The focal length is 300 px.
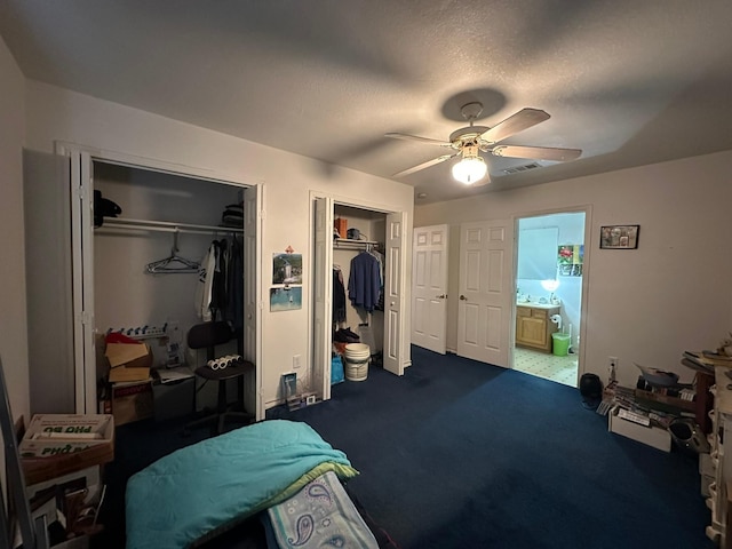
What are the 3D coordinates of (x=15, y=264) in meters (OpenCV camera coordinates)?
(-1.88, -0.05, 1.60)

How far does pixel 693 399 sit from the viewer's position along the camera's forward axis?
2428 millimetres

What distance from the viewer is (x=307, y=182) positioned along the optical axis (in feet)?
9.94

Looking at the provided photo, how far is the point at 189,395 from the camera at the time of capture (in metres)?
2.75

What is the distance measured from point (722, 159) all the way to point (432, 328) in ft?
11.5

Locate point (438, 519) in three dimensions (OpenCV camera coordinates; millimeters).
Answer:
(416, 1406, 1714)

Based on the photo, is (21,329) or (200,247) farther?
(200,247)

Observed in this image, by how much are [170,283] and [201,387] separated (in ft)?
3.57

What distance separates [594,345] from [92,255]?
4631mm

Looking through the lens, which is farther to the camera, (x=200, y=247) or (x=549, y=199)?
(x=549, y=199)

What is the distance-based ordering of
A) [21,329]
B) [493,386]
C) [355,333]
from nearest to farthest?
[21,329]
[493,386]
[355,333]

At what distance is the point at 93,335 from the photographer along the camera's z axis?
190 cm

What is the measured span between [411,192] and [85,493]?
394 cm

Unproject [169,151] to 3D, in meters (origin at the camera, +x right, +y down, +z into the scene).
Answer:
(-1.48, -0.93, 2.26)

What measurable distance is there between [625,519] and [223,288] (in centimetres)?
333

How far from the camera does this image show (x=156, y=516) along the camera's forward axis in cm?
110

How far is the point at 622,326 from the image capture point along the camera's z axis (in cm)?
320

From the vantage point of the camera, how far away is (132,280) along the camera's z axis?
2826 mm

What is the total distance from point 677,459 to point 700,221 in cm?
208

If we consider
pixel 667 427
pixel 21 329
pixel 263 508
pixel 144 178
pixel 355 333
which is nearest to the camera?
pixel 263 508

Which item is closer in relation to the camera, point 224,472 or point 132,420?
point 224,472

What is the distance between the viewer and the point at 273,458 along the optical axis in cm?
135

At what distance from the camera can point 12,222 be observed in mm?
1566
